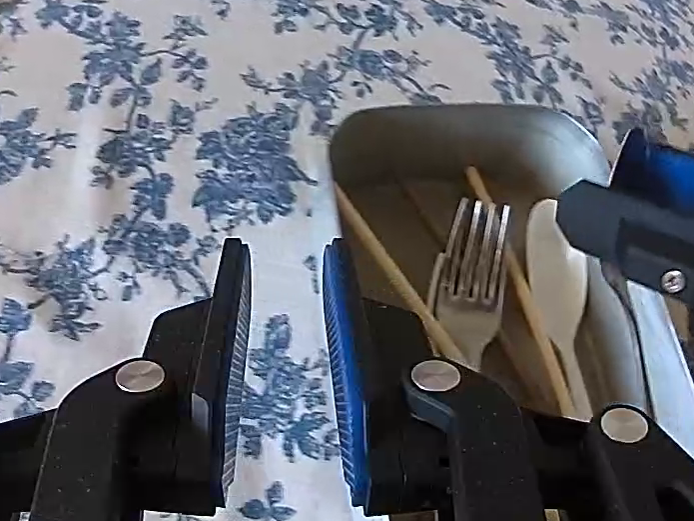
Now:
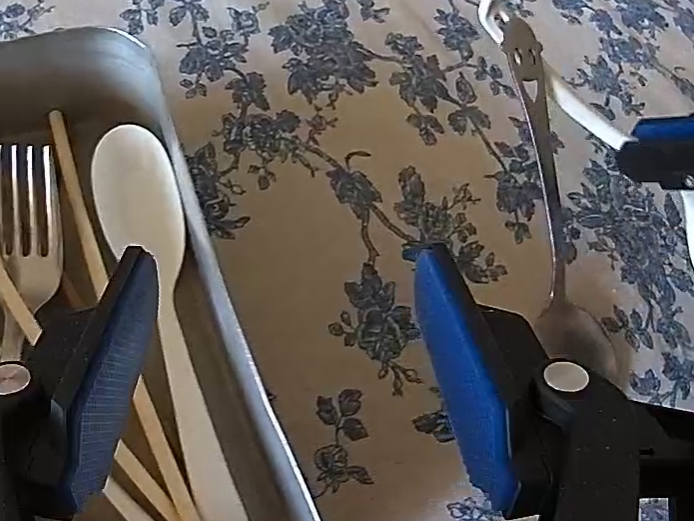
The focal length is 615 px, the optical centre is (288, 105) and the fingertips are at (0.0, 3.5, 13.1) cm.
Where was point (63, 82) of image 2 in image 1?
[496, 147]
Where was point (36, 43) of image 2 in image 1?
[487, 108]
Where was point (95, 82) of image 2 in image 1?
[520, 152]
